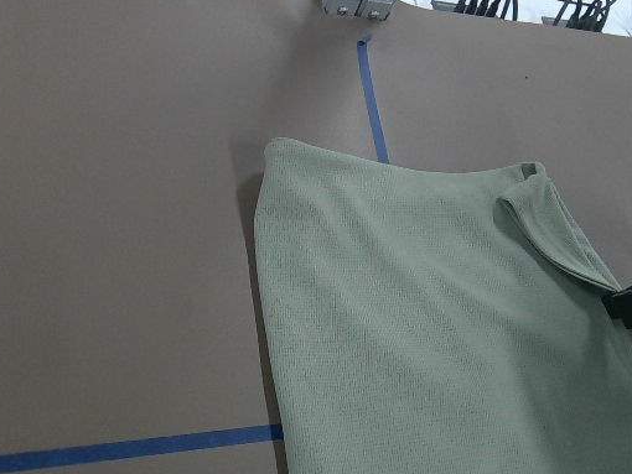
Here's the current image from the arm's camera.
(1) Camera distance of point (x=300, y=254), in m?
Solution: ~0.435 metres
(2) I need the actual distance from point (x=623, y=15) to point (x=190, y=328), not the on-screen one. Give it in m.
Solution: ~0.849 metres
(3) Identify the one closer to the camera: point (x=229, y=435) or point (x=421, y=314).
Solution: point (x=229, y=435)
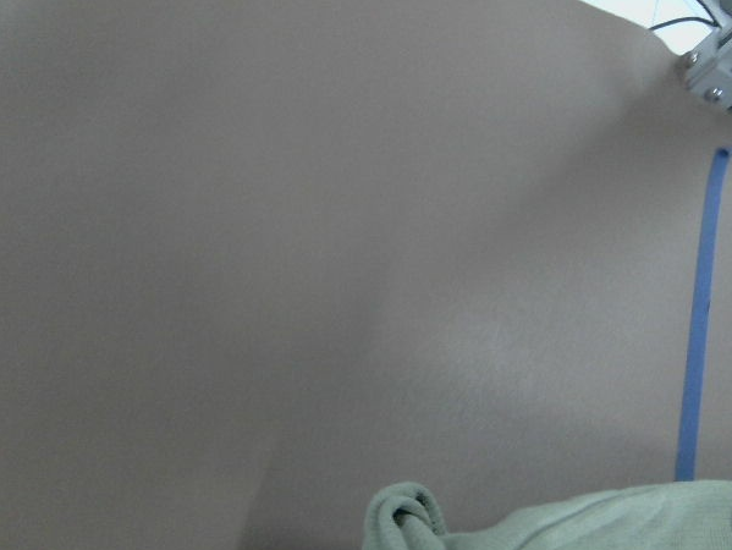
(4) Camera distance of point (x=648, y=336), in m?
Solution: ~0.279 metres
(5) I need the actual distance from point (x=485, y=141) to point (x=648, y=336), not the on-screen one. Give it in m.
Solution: ~0.127 metres
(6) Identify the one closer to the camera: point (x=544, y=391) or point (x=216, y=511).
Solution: point (x=216, y=511)
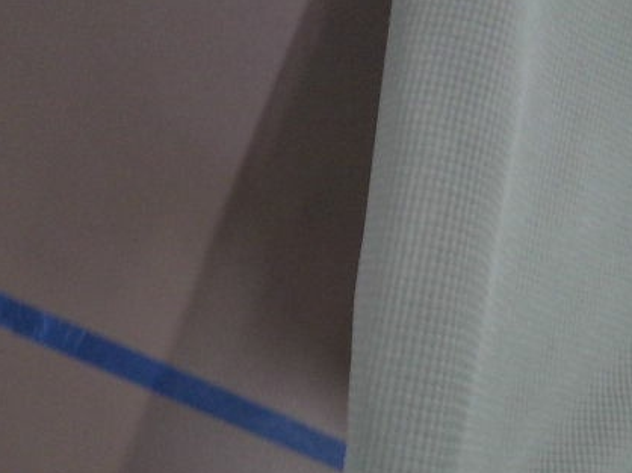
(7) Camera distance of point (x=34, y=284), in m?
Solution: ~0.211 metres
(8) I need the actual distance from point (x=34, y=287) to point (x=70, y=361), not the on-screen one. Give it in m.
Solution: ~0.025 metres
